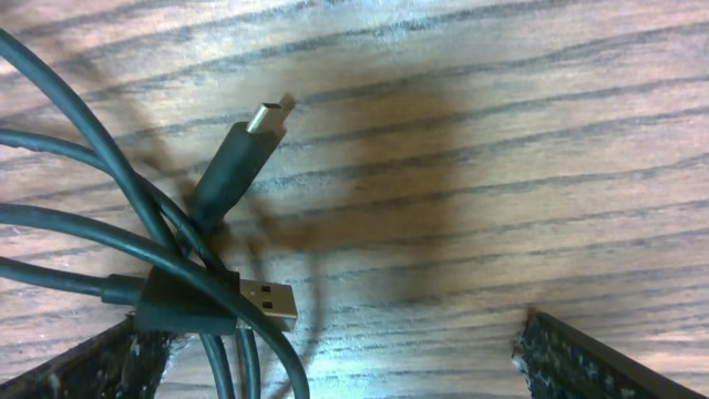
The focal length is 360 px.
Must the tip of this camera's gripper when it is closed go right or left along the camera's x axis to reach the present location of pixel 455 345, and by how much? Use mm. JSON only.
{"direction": "right", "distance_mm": 29}

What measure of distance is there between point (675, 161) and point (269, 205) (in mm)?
99

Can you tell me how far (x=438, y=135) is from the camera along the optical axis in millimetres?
85

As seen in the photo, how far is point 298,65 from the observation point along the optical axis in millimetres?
82

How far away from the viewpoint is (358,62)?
0.082 m

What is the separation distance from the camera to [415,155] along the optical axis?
0.086 m

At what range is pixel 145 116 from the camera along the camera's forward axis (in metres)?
0.085

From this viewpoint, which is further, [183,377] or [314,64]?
[183,377]

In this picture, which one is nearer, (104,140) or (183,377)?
(104,140)

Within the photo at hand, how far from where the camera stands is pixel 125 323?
0.269ft

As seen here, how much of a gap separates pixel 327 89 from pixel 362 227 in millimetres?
35

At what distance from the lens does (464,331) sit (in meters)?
0.098

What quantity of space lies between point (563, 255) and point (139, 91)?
112 mm

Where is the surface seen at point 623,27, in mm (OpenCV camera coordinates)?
(60, -38, 78)

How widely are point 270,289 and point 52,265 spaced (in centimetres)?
6.1

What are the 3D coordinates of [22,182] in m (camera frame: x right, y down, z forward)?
(-0.083, -0.004, 0.090)

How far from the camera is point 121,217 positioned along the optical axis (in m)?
0.092

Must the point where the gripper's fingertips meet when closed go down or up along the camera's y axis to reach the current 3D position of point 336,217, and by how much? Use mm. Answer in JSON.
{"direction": "up", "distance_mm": 30}

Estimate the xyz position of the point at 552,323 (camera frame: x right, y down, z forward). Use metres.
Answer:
(0.047, 0.029, 0.084)

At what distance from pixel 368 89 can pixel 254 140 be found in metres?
0.028

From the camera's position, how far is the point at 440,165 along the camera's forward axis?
0.285ft

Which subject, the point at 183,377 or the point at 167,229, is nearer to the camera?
the point at 167,229

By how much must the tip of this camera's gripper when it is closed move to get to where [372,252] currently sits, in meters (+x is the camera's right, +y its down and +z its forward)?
(0.006, -0.021, -0.002)

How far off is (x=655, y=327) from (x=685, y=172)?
0.139 ft

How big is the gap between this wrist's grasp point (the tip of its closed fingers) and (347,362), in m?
0.013
